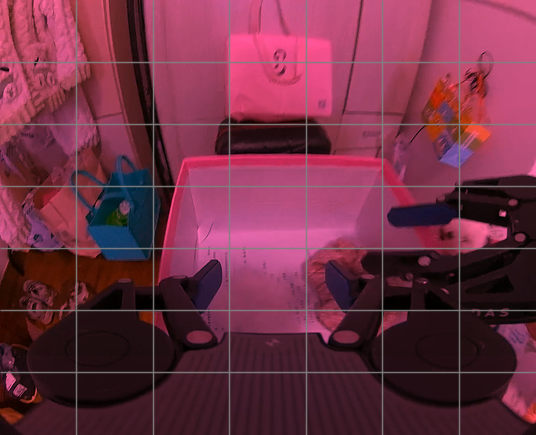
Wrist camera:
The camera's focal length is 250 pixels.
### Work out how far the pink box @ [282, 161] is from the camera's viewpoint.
9.0 in.

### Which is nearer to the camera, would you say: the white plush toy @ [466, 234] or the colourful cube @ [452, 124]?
The white plush toy.

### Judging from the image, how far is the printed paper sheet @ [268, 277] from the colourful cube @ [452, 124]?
30.4 in.

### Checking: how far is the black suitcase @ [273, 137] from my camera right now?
28.1 in.

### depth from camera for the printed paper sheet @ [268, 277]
10.1 in.

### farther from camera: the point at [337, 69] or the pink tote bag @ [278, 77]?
The point at [337, 69].

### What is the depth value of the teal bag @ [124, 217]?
28.2 in.

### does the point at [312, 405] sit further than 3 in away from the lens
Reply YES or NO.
NO.

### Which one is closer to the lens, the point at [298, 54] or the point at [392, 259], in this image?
The point at [392, 259].

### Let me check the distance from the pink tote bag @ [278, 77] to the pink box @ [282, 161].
21.2 in.

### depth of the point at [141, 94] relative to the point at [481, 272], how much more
16.1 in.

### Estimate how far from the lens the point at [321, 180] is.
9.8 in.

